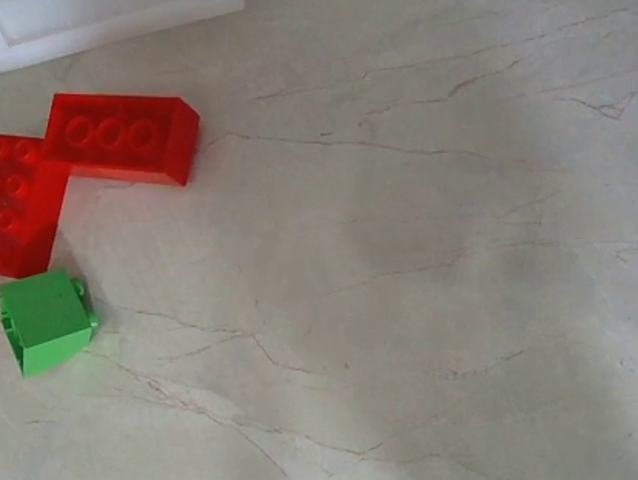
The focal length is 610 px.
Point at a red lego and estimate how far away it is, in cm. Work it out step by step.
Position in the image: (122, 136)
Edges: (117, 177), (124, 96)
Apparent span = sqrt((124 - 117)^2 + (177 - 96)^2) = 81 px
Actual span ≈ 3.4 cm
Depth = focal length * actual span / apparent span = 610 * 3.4 / 81 = 25.6 cm
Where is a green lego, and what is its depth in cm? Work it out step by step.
Position in the image: (45, 320)
Edges: (31, 277), (65, 360)
Apparent span = sqrt((65 - 31)^2 + (360 - 277)^2) = 90 px
Actual span ≈ 3.8 cm
Depth = focal length * actual span / apparent span = 610 * 3.8 / 90 = 25.8 cm
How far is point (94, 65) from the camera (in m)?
0.286
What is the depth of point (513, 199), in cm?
21.5
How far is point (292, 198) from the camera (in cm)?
24.4
